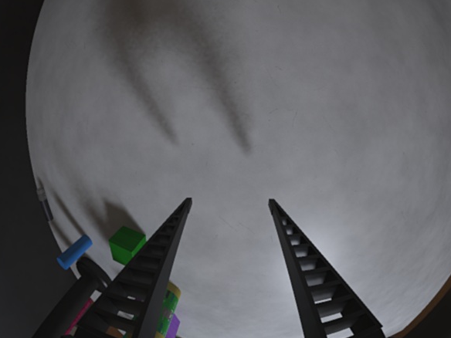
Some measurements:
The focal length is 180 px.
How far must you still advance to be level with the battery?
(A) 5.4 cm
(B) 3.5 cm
(A) 5.4 cm
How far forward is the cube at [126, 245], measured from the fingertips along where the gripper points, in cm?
1.2 cm.
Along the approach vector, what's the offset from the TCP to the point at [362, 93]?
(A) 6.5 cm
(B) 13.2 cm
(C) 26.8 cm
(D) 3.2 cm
(D) 3.2 cm
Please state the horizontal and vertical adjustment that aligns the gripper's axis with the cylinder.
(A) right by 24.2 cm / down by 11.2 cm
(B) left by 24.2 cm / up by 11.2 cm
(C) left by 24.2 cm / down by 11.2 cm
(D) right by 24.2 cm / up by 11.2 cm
(C) left by 24.2 cm / down by 11.2 cm
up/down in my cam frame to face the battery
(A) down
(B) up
(A) down
